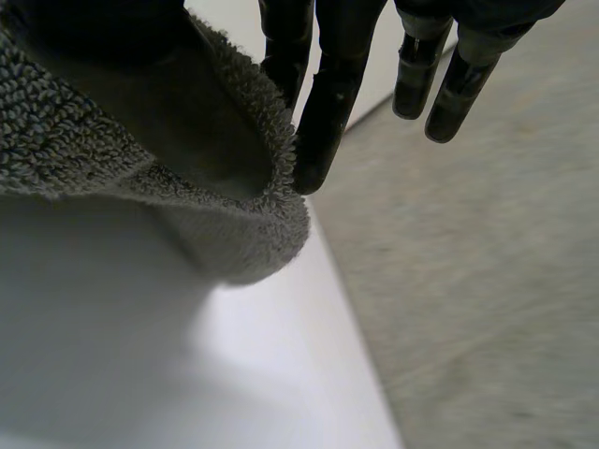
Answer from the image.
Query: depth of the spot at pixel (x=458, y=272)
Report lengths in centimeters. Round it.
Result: Approximately 55 cm.
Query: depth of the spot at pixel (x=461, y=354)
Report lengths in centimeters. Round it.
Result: Approximately 49 cm.
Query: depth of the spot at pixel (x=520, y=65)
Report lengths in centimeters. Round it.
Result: Approximately 67 cm.
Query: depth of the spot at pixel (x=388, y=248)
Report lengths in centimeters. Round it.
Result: Approximately 65 cm.
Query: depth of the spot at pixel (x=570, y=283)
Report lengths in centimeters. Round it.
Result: Approximately 45 cm.
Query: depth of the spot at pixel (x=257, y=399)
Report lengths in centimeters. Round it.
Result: Approximately 30 cm.
